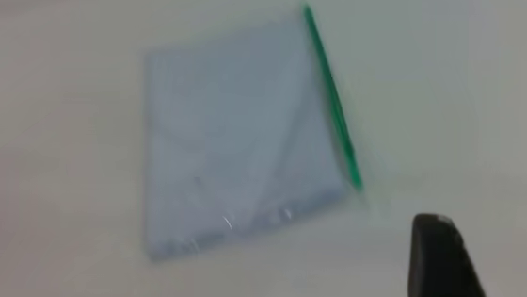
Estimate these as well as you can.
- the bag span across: 18.6cm
